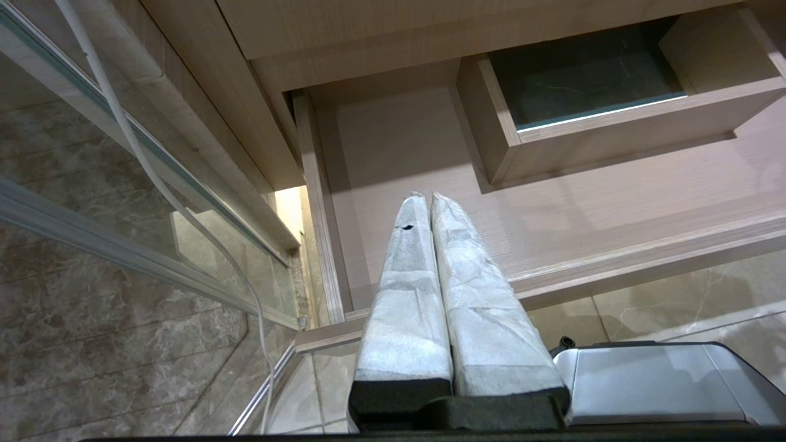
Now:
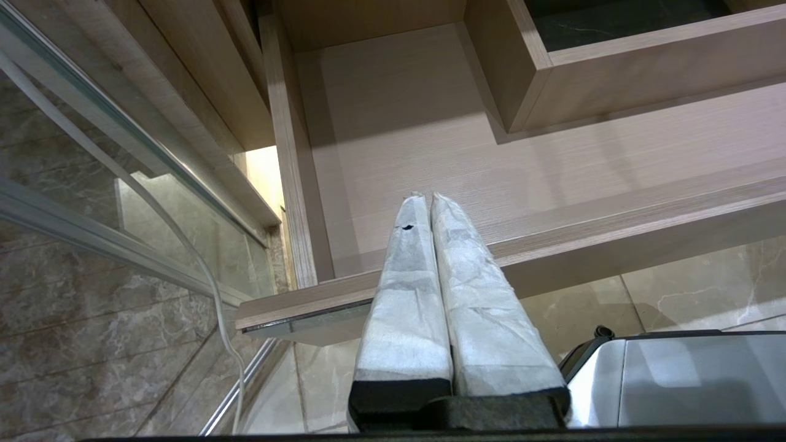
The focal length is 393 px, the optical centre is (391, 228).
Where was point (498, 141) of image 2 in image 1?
[483, 191]
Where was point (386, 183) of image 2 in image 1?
[391, 222]
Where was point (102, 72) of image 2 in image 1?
[187, 157]
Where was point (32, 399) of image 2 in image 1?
[95, 394]
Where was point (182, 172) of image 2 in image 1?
[232, 218]
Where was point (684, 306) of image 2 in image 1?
[643, 318]
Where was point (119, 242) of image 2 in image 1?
[205, 284]
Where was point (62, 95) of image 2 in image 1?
[168, 182]
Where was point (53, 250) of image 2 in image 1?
[105, 267]
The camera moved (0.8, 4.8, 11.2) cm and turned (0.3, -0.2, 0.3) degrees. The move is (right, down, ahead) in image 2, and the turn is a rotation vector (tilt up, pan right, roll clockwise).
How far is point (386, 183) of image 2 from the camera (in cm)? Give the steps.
In image 1: (391, 222)
Lens distortion: small
With the camera's turn undone = (391, 222) rotated by (-0.3, 0.2, -0.3) degrees = (392, 224)
Disparity in y = 224 − 183 = 41 px
Pixels from centre = 224 − 228 = -4 px
Depth = (focal length × move down − pixels from centre × move ahead) / disparity = (393 × 4.8 − (-4) × 11.2) / 41 = (1886.4 − (-44.8)) / 41 = 1931.2 / 41 = 47.1 cm
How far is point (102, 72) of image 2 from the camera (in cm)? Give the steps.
In image 1: (187, 157)
Lens distortion: small
With the camera's turn undone = (187, 157) rotated by (-0.3, 0.2, -0.3) degrees = (189, 160)
Disparity in y = 160 − 72 = 88 px
Pixels from centre = 160 − 228 = -68 px
Depth = (focal length × move down − pixels from centre × move ahead) / disparity = (393 × 4.8 − (-68) × 11.2) / 88 = (1886.4 − (-761.6)) / 88 = 2648 / 88 = 30.1 cm
